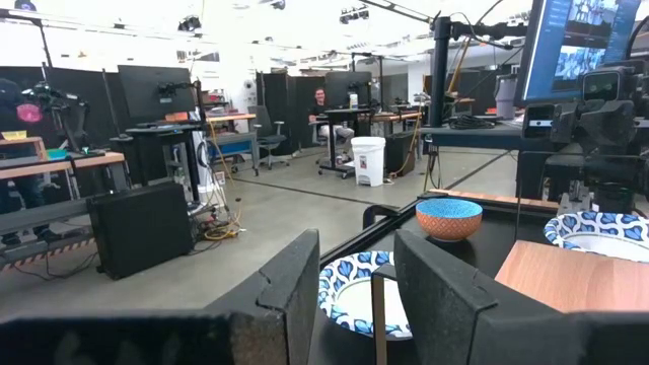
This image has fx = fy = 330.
[request] Find which of the surface at (151, 241) and the surface at (607, 340) lies farther from the camera.
[reply] the surface at (151, 241)
[request] What is the distance between the camera and the surface at (358, 84)? No need to be exact.
[reply] 15 feet
[request] The surface at (62, 81) is how far from the camera? No need to be exact.
[reply] 11 feet
[request] What's the distance from my viewpoint to the surface at (454, 249)? No need to be exact.
[reply] 2 feet
[request] What is the depth value of the surface at (276, 225)? No need to be exact.
[reply] 10 feet
[request] Would you say the surface at (536, 286) lies more than 3 feet from where the camera is?
[reply] no
[request] How far is the surface at (276, 225) from the surface at (62, 81)? No need to be exact.
[reply] 9 feet
